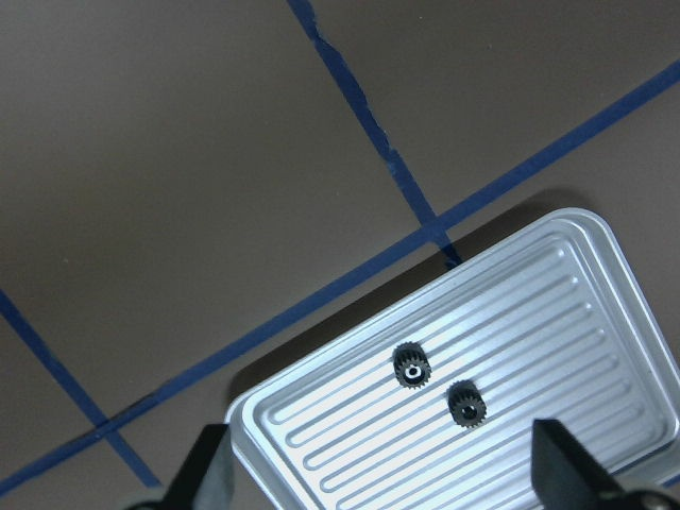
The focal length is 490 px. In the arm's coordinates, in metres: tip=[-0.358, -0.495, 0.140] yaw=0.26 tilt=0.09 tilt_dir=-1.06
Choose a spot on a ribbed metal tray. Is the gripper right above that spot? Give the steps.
Ribbed metal tray: at (542, 319)
Where the gripper would land: (357, 311)
Gap right in the picture ~ 0.112 m
Gap up in the picture ~ -0.007 m
Picture right, in the arm's axes = (cos(yaw), sin(yaw)) = (cos(0.26), sin(0.26)) = (0.966, 0.257)
Picture up, in the arm's axes = (-sin(yaw), cos(yaw)) = (-0.257, 0.966)
Move = gap right * picture right + gap up * picture up = 0.112 * (0.966, 0.257) + (-0.007) * (-0.257, 0.966) = (0.110, 0.022) m
New position = tip + move = (-0.358, -0.495) + (0.110, 0.022) = (-0.248, -0.473) m
Length of the move = sqrt(0.110**2 + 0.022**2) = 0.112 m
Lined up (within 0.02 m)? 0.112 >= 0.02, so no
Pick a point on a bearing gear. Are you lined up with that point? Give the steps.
Bearing gear: at (411, 367)
Where the gripper would land: (357, 311)
Gap right in the picture ~ 0.032 m
Gap up in the picture ~ -0.032 m
Picture right, in the arm's axes = (cos(yaw), sin(yaw)) = (cos(0.26), sin(0.26)) = (0.966, 0.257)
Picture up, in the arm's axes = (-sin(yaw), cos(yaw)) = (-0.257, 0.966)
Move = gap right * picture right + gap up * picture up = 0.032 * (0.966, 0.257) + (-0.032) * (-0.257, 0.966) = (0.039, -0.023) m
New position = tip + move = (-0.358, -0.495) + (0.039, -0.023) = (-0.319, -0.518) m
Length of the move = sqrt(0.039**2 + (-0.023)**2) = 0.045 m
Lined up (within 0.02 m)? 0.045 >= 0.02, so no
